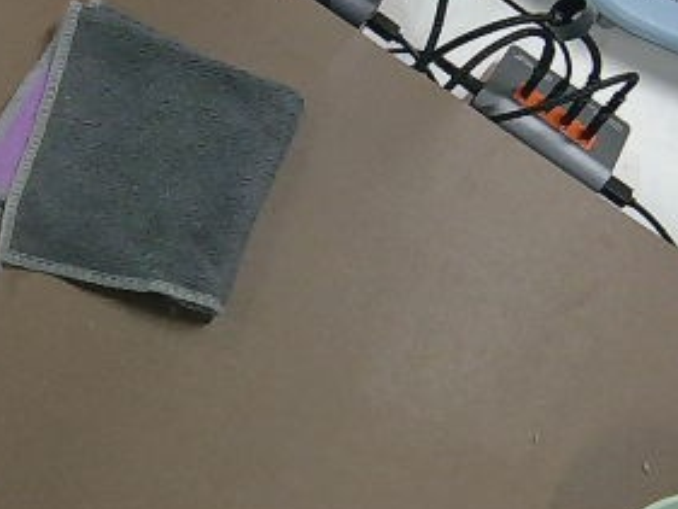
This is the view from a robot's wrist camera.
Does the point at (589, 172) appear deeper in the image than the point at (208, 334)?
Yes
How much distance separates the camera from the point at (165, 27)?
Maybe 54.7 centimetres.
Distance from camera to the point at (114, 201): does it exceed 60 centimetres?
No
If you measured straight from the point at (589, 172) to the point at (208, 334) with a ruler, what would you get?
About 27.5 centimetres, straight-line.
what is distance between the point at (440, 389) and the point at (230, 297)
approx 10.7 centimetres
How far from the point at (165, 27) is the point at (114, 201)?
roughly 9.8 centimetres
